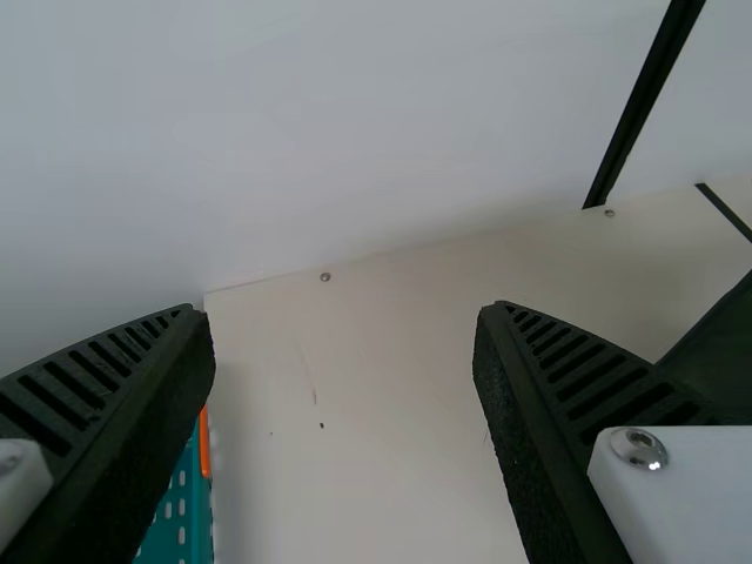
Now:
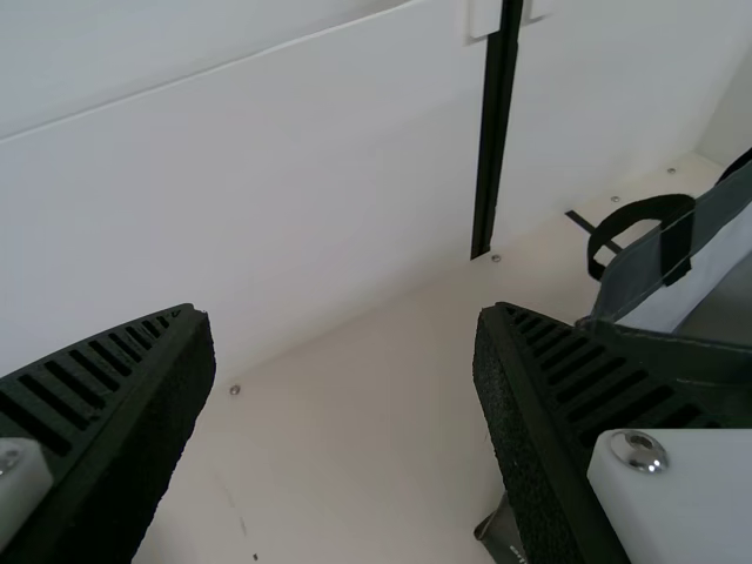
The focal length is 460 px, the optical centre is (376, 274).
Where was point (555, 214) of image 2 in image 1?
[686, 182]
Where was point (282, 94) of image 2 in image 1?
out of view
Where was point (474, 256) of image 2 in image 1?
[586, 206]
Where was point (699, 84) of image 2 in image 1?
out of view
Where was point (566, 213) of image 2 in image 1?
[697, 184]
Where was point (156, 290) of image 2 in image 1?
[286, 152]
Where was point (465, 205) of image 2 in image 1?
[598, 145]
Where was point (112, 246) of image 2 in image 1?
[262, 92]
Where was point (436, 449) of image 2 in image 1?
hidden
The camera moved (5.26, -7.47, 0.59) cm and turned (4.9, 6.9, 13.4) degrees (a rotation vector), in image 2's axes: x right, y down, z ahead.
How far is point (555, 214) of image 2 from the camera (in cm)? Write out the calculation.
In image 1: (686, 182)
Lens distortion: small
With the camera's turn undone = (686, 182) rotated by (-4.9, -6.9, -13.4) degrees = (585, 170)
Shift in y = 170 - 214 = -44 px
Pixels from centre = 170 - 274 = -104 px
Depth = (focal length · move down - pixels from centre · move ahead) / shift = (460 · (-7.47) - (-104) · 0.59) / (-44) = (-3436.2 - (-61.36)) / (-44) = -3374.84 / (-44) = 76.7 cm
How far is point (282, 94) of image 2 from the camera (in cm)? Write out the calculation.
In image 1: out of view, so can't triangulate
Depth by eye ≈ 41.0 cm
